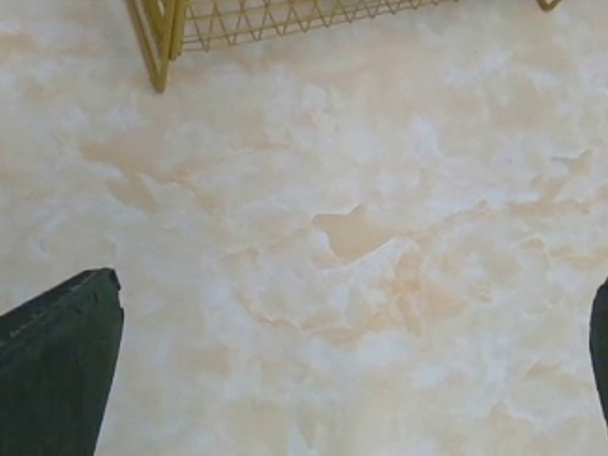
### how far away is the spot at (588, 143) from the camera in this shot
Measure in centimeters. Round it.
48

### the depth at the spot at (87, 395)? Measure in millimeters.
136

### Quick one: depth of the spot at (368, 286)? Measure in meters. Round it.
0.42

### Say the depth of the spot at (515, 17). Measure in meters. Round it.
0.50

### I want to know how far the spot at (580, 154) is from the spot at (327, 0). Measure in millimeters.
176

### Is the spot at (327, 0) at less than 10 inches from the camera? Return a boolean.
false

